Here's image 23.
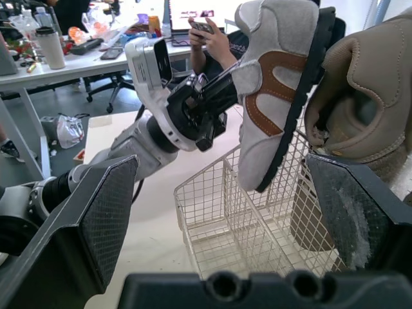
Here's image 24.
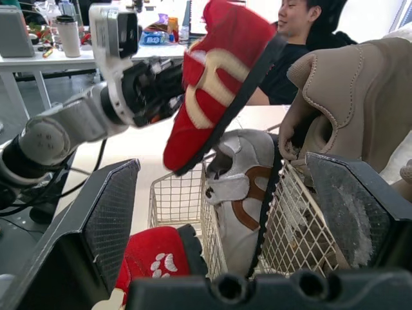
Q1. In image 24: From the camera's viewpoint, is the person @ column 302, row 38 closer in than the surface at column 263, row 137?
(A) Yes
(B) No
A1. (B)

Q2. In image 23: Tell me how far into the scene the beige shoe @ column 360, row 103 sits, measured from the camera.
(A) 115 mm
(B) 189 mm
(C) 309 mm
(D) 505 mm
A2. (B)

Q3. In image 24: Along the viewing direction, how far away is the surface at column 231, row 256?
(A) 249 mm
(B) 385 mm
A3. (A)

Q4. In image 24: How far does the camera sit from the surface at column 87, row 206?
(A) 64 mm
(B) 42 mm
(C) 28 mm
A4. (A)

